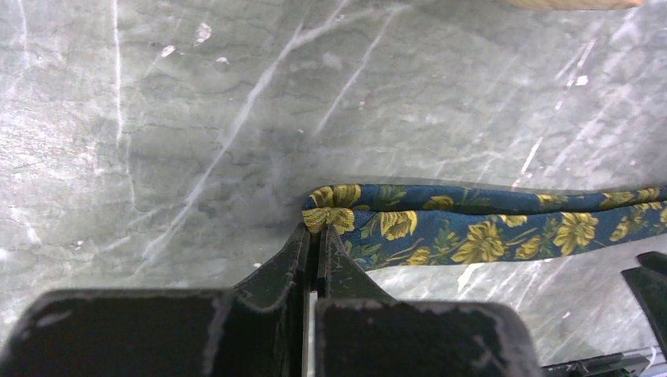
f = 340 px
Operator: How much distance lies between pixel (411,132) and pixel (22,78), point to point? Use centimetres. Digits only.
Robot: 14.6
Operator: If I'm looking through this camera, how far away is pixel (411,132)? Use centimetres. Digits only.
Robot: 16.6
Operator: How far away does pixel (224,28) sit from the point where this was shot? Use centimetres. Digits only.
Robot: 11.7
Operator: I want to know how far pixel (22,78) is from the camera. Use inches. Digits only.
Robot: 4.0
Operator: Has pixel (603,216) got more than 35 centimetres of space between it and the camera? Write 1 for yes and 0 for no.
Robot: 0
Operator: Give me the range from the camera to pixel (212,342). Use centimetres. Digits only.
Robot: 3.2
